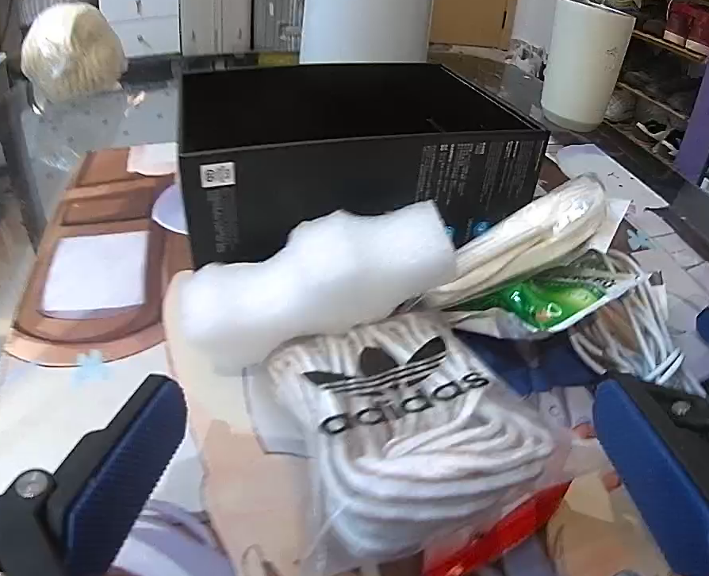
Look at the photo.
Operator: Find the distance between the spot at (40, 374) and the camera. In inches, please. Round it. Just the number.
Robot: 7
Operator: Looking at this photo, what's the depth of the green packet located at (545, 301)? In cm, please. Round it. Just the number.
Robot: 17
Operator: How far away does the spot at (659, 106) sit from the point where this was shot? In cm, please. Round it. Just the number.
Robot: 137
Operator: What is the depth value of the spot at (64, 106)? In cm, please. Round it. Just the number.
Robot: 41
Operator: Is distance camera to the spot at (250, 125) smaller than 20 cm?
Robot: no
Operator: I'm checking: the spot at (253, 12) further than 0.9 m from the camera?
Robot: yes
